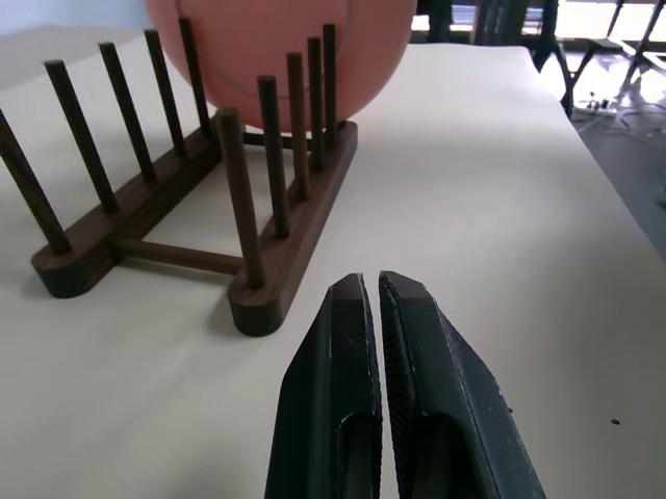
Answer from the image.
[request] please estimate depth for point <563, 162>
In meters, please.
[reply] 0.330
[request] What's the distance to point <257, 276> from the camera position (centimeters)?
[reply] 18.7
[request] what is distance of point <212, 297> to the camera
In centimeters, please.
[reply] 21.2
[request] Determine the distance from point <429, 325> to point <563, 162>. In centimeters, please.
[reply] 31.8
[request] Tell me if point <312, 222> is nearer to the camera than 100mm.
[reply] no
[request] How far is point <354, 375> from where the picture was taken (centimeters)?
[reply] 6.5
